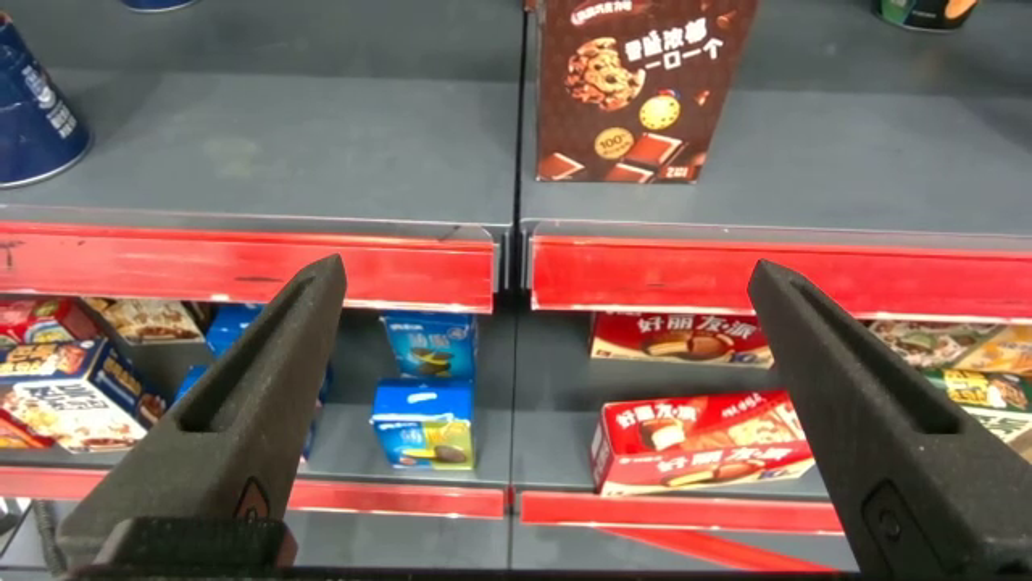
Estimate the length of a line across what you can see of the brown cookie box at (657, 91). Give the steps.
Actual size ≈ 9.7 cm
Opposite edges: (539, 91), (728, 91)
Apparent size = 728 - 539 = 189 px
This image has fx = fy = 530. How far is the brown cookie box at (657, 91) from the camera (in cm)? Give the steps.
Depth = focal length × actual size / apparent size = 530 × 9.7 / 189 = 27.2 cm
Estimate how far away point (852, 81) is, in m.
0.38
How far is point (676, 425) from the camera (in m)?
0.54
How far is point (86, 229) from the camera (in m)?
0.27
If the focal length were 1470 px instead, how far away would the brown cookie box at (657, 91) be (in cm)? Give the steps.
Depth = focal length × actual size / apparent size = 1470 × 9.7 / 189 = 75.4 cm
